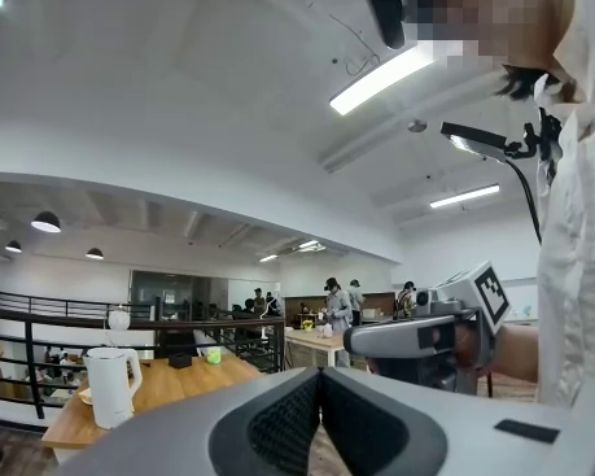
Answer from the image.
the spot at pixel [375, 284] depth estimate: 5.01 m
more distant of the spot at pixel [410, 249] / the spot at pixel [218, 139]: the spot at pixel [410, 249]
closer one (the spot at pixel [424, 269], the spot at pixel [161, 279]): the spot at pixel [424, 269]
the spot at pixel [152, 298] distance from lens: 5.78 m
